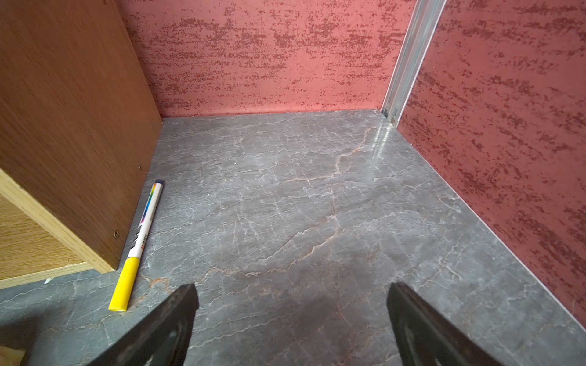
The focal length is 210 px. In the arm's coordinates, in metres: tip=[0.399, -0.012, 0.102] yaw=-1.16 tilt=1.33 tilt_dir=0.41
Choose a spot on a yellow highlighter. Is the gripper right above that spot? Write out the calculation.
Yellow highlighter: pixel (119, 304)
Spot straight below the gripper: (289, 349)
Offset right in the image: about -0.135 m
Offset up in the image: about 0.023 m
Image right, in the arm's axes = (cos(yaw), sin(yaw)) = (cos(-1.16), sin(-1.16)) = (0.399, -0.917)
Image up, in the arm's axes = (-sin(yaw), cos(yaw)) = (0.917, 0.399)
Move = offset right * image right + offset up * image up = -0.135 * (0.399, -0.917) + 0.023 * (0.917, 0.399) = (-0.033, 0.133) m
New position = tip + move = (0.399, -0.012) + (-0.033, 0.133) = (0.366, 0.121) m
Length of the move = sqrt((-0.033)^2 + 0.133^2) = 0.137 m
Lined up (within 0.02 m)? 0.137 >= 0.02, so no
